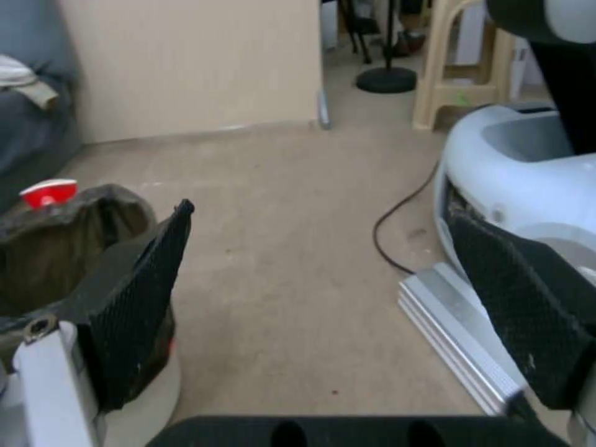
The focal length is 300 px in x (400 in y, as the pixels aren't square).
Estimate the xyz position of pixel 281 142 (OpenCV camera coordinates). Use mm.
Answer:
(-82, -265, 1335)

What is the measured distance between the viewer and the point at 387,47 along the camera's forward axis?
1.826 metres

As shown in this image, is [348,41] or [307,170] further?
[348,41]

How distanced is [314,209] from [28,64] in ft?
4.026

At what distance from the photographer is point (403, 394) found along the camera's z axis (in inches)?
20.00

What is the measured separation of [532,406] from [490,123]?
0.444 meters

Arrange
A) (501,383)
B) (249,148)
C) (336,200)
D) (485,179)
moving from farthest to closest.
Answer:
(249,148)
(336,200)
(485,179)
(501,383)

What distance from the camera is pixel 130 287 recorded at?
0.253ft

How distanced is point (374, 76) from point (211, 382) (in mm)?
1689

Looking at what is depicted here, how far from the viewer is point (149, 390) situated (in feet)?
1.457

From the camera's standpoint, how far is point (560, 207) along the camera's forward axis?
470 mm

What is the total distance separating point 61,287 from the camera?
0.526m

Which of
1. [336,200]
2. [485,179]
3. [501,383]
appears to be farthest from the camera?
[336,200]

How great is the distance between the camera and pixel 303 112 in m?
1.499

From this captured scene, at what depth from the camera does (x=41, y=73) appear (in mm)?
1220

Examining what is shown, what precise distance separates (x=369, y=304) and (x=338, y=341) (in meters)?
0.107

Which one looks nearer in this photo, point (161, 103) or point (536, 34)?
point (536, 34)

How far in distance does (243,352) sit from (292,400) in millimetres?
130

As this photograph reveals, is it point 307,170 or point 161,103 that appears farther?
point 161,103

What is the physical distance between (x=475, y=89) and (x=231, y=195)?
99.9 cm

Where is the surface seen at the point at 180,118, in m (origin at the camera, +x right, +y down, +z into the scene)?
(-0.582, -0.381, 1.470)

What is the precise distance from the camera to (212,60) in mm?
1384

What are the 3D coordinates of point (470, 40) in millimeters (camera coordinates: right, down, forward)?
(812, -654, 1446)
